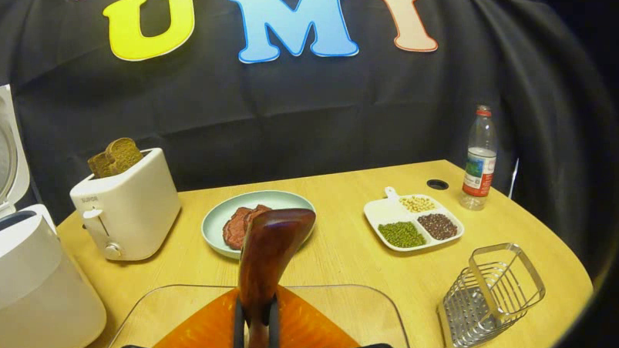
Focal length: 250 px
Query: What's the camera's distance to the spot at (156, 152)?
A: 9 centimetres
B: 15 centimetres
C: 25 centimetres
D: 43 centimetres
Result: D
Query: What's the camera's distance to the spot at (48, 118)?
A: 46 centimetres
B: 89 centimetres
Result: A
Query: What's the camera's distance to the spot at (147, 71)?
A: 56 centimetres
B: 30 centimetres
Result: A
